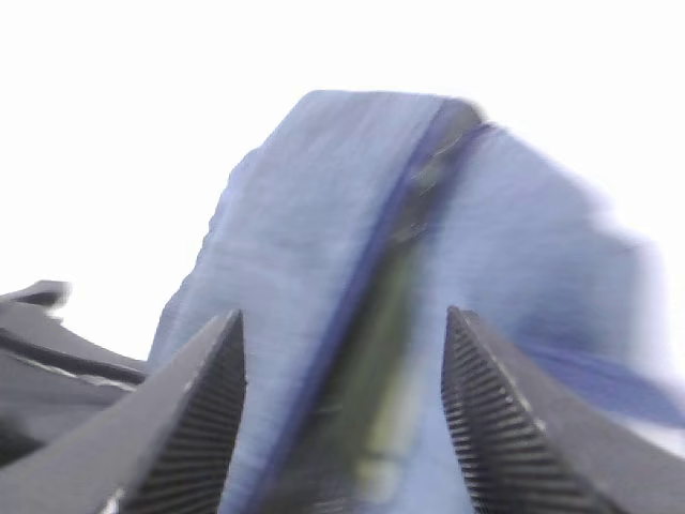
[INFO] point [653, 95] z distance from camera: 23.6cm
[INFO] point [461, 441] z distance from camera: 10.6cm
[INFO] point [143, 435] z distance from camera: 7.2cm
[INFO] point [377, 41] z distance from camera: 36.6cm
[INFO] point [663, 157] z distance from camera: 23.1cm
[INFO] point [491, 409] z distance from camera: 8.9cm
